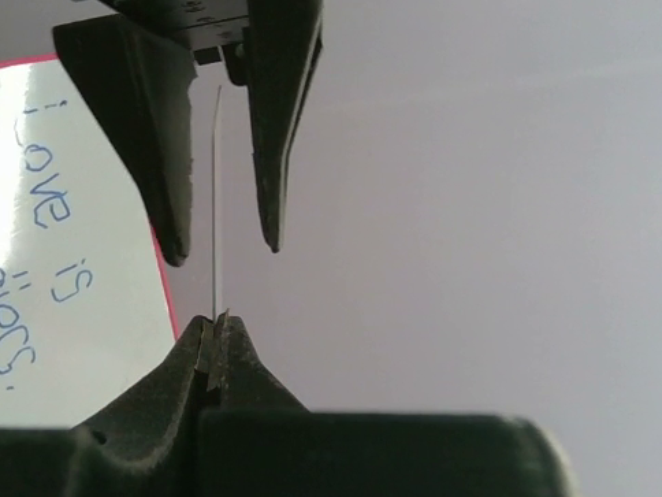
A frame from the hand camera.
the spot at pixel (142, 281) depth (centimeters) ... 66.5
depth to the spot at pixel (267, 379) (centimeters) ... 9.6
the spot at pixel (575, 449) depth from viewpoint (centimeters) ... 80.0
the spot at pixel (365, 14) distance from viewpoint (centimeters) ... 77.5
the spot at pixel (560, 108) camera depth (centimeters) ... 80.9
